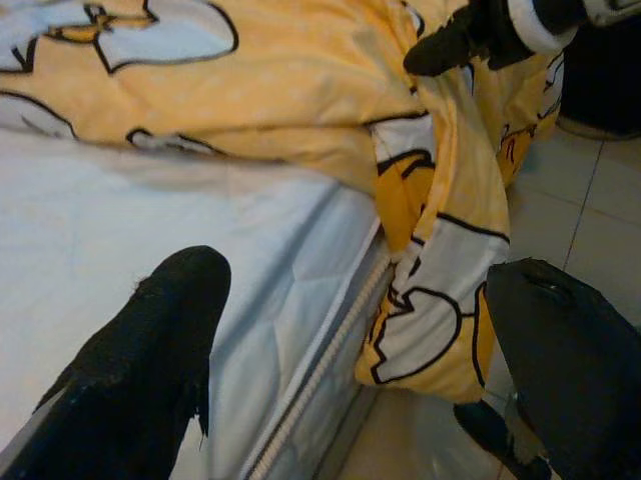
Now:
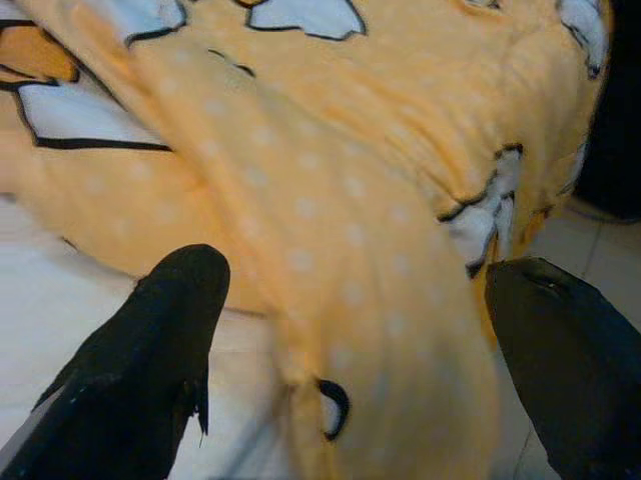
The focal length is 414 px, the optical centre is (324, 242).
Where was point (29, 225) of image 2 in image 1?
[103, 170]
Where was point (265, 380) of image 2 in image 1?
[279, 243]
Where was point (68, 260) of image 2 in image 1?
[134, 188]
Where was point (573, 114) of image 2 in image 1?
hidden
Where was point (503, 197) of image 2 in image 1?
hidden
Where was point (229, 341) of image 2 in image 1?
[251, 222]
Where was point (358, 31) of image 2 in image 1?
out of view
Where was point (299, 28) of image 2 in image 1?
out of view
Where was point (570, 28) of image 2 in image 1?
out of view
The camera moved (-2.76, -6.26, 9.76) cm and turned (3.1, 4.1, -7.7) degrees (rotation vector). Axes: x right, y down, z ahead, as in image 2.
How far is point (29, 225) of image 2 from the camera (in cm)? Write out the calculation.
Match in image 1: (103, 170)
Lens distortion: small
Corrected for the turn = (103, 170) rotated by (-3.1, -4.1, 7.7) degrees = (77, 159)
Shift in y = 159 - 225 = -66 px
Pixels from centre = 159 - 242 = -83 px
Depth = (focal length * move down - pixels from centre * move ahead) / shift = (414 * (-6.26) - (-83) * 9.76) / (-66) = (-2591.64 - (-810.08)) / (-66) = -1781.56 / (-66) = 27.0 cm
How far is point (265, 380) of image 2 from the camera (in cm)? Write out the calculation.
Match in image 1: (279, 243)
Lens distortion: small
Corrected for the turn = (279, 243) rotated by (-3.1, -4.1, 7.7) degrees = (248, 257)
Shift in y = 257 - 380 = -123 px
Pixels from centre = 257 - 242 = 15 px
Depth = (focal length * move down - pixels from centre * move ahead) / shift = (414 * (-6.26) - 15 * 9.76) / (-123) = (-2591.64 - 146.4) / (-123) = -2738.04 / (-123) = 22.3 cm
